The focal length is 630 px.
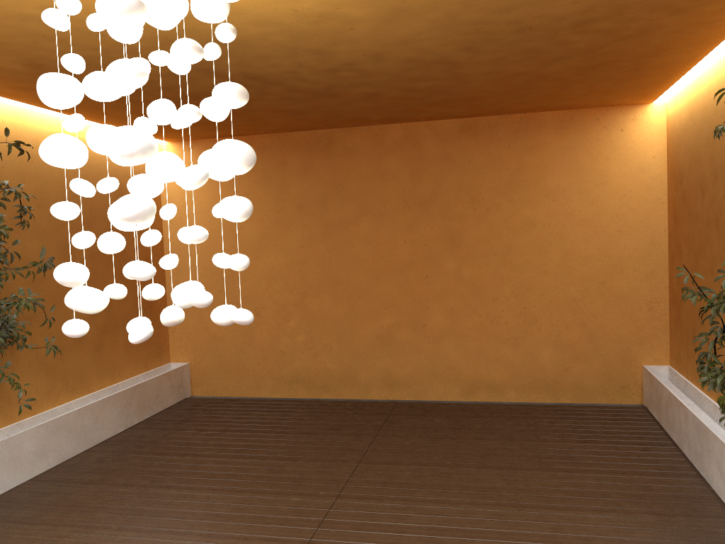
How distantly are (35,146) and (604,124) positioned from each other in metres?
5.32

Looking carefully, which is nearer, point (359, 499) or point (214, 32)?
point (214, 32)

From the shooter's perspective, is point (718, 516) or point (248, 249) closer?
point (718, 516)

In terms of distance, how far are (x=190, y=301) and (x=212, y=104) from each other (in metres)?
0.77

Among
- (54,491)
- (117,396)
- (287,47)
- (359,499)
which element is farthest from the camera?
(117,396)

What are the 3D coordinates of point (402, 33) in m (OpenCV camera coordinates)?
(0.24, -1.42, 3.75)

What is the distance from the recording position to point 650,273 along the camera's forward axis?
626 centimetres

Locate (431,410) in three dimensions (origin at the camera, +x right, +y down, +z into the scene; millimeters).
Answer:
(703, 1410, 6395)

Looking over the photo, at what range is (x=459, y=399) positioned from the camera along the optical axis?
6.76 metres

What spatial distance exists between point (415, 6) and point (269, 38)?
0.94m

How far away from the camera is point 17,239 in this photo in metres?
4.74

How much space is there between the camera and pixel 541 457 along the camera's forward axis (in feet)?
16.2

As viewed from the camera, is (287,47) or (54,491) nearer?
(287,47)

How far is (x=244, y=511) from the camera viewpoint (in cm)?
417

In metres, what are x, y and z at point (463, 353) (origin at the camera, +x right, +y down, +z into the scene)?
(1.08, 0.87, 6.71)

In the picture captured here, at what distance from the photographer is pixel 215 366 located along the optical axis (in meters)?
7.36

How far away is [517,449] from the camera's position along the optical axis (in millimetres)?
5149

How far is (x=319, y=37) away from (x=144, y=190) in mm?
1993

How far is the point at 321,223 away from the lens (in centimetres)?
697

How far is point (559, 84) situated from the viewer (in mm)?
5230

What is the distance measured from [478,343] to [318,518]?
3159 mm

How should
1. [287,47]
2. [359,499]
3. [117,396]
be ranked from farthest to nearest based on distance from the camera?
1. [117,396]
2. [359,499]
3. [287,47]

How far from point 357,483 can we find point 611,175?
13.0 ft
